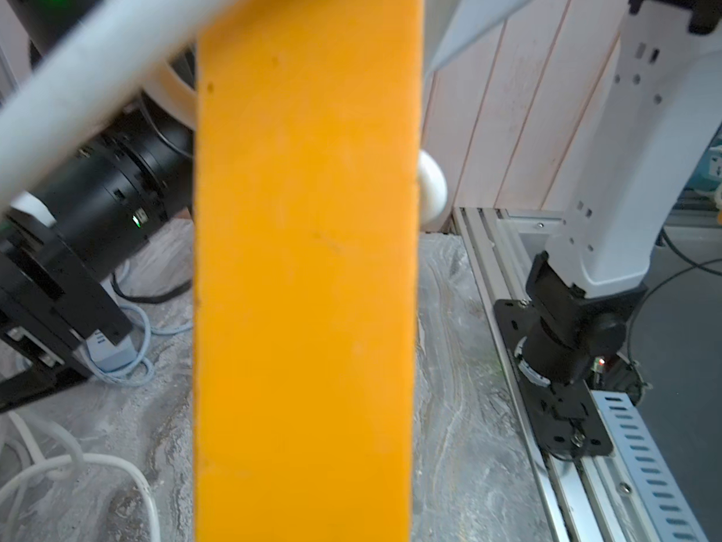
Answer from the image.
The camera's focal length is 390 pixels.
Which is farther away in this picture, the spot at pixel x=239, y=365 or the spot at pixel x=25, y=449? Answer: spot at pixel x=25, y=449
The spot at pixel x=36, y=444 is how far from the camera? Report lengths in cm. Roughly is fine. Number only. Answer: 34
Give the 3D distance separating the spot at pixel x=582, y=106 and the spot at pixel x=36, y=444. Report lengths in cm. Roughly is fine. Number only. Answer: 79
Depth reading at the spot at pixel x=582, y=106? Report lengths in cm. Roughly is fine. Number only. Answer: 63
How far does the camera sit from the spot at pixel x=119, y=393? Report lengths in cm. Roughly is fine. Number only. Answer: 39
Would you say the spot at pixel x=585, y=289 sits under 79 cm away from the camera? Reply YES or NO. Answer: YES
How far away does the spot at pixel x=609, y=300 sit from the point where this was shot? Report lengths in cm. Roughly is fine. Number only. Answer: 37
How far is the spot at pixel x=239, y=365 located from the spot at pixel x=119, y=393? Report lengths in cm. Roughly is fine. Number only. Answer: 44
